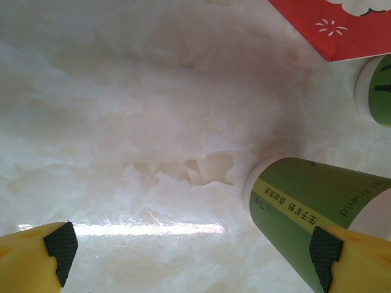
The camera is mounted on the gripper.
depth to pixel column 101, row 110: 5.9 in
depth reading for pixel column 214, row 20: 6.3 in
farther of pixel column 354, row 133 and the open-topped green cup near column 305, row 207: pixel column 354, row 133
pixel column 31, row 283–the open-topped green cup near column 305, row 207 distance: 5.0 in
